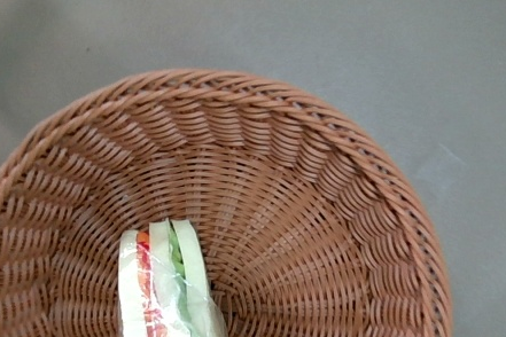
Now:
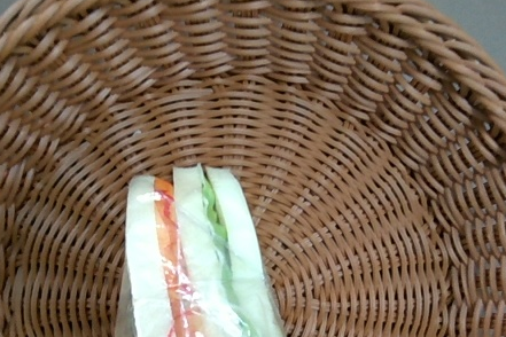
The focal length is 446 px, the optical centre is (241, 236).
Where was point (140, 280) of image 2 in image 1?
[127, 308]
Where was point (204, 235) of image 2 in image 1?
[169, 273]
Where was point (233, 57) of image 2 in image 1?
[185, 135]
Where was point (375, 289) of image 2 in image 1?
[308, 293]
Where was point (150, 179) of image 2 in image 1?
[134, 233]
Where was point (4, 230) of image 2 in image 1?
[43, 274]
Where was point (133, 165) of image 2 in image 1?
[124, 221]
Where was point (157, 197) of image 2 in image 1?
[138, 248]
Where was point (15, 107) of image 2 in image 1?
[40, 194]
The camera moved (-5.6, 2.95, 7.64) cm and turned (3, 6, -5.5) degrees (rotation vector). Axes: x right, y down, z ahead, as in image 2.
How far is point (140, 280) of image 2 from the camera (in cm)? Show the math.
Same point in image 1: (127, 308)
Lens distortion: small
Corrected for the turn = (127, 308) rotated by (-3, -6, 5.5) degrees = (66, 321)
Shift in x = 66 - 140 = -74 px
Pixels from centre = 66 - 241 = -175 px
Depth = (focal length × move right - pixels from centre × move ahead) / shift = (446 × (-5.6) - (-175) × 7.64) / (-74) = (-2497.6 - (-1337)) / (-74) = -1160.6 / (-74) = 15.7 cm
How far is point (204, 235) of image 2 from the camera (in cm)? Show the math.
Same point in image 1: (169, 273)
Lens distortion: small
Corrected for the turn = (169, 273) rotated by (-3, -6, 5.5) degrees = (115, 288)
Shift in x = 115 - 204 = -89 px
Pixels from centre = 115 - 241 = -126 px
Depth = (focal length × move right - pixels from centre × move ahead) / shift = (446 × (-5.6) - (-126) × 7.64) / (-89) = (-2497.6 - (-962.64)) / (-89) = -1534.96 / (-89) = 17.2 cm
